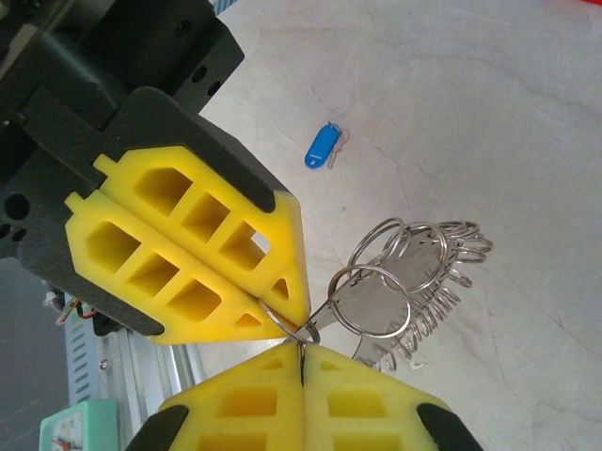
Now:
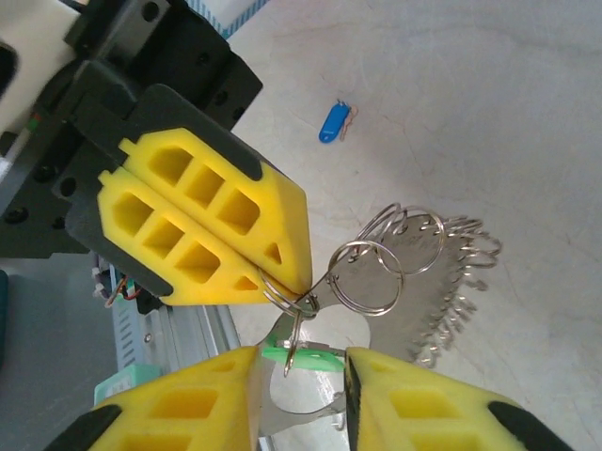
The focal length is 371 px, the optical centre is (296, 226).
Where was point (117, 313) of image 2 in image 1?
[70, 329]
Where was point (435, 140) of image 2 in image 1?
[430, 186]
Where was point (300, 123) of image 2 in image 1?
[285, 140]
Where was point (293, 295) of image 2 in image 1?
moved
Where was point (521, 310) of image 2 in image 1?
[506, 392]
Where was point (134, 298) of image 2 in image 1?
[90, 317]
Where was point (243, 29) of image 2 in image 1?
[228, 12]
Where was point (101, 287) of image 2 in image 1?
[52, 295]
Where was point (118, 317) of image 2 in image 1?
[71, 333]
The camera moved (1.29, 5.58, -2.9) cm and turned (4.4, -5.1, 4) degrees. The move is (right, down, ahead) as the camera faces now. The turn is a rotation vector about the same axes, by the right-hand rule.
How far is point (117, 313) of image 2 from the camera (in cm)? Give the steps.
In image 1: (70, 329)
Lens distortion: small
Corrected for the turn = (70, 329) rotated by (-4.4, 5.1, -4) degrees = (116, 369)
Parallax in y = 369 - 313 = 56 px
Pixels from centre = 369 - 226 = 143 px
Depth = (focal length * move down - pixels from centre * move ahead) / parallax = (371 * 5.58 - 143 * (-2.9)) / 56 = (2070.18 - (-414.7)) / 56 = 2484.88 / 56 = 44.4 cm
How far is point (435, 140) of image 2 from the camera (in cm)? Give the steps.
In image 1: (430, 186)
Lens distortion: small
Corrected for the turn = (430, 186) rotated by (-4.4, 5.1, -4) degrees = (465, 203)
Parallax in y = 203 - 140 = 63 px
Pixels from centre = 203 - 226 = -23 px
Depth = (focal length * move down - pixels from centre * move ahead) / parallax = (371 * 5.58 - (-23) * (-2.9)) / 63 = (2070.18 - 66.7) / 63 = 2003.48 / 63 = 31.8 cm
